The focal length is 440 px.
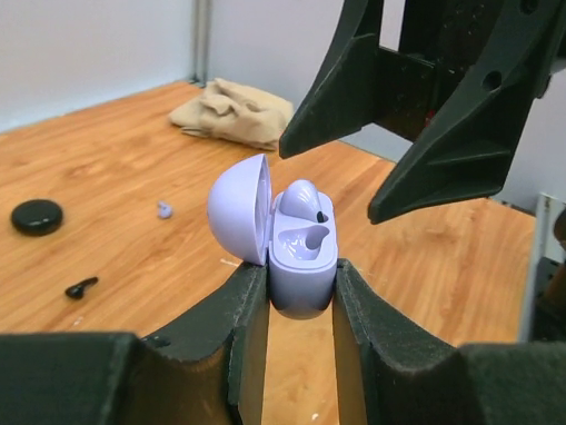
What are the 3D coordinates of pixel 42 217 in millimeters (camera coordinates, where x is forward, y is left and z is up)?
(465, 252, -5)

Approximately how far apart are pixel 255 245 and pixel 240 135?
0.569 m

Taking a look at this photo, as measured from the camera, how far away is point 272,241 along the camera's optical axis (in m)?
0.129

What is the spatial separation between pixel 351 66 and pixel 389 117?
0.045m

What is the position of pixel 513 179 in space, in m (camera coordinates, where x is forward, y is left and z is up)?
(0.734, -0.401, 0.057)

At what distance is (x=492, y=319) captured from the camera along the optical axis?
0.454 metres

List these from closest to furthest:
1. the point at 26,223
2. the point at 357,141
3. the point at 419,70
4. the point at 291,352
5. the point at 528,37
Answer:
the point at 528,37 → the point at 419,70 → the point at 291,352 → the point at 26,223 → the point at 357,141

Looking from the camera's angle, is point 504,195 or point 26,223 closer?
point 26,223

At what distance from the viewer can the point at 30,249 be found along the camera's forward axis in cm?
44.8

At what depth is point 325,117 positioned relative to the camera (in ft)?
0.837

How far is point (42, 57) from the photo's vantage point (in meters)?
0.666

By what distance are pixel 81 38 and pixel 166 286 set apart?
0.494 meters

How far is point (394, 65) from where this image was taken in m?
0.257

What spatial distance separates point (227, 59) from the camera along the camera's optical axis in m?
0.933

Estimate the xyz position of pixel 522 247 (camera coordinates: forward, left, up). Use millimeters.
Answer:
(576, -327, -48)

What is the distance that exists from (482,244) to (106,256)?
0.464 metres

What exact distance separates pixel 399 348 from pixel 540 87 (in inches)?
6.83

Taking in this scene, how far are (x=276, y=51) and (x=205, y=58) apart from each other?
178 mm

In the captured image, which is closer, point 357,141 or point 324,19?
point 324,19

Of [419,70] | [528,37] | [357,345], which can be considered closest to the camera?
[357,345]

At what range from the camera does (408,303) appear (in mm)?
459

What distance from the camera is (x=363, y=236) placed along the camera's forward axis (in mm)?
547
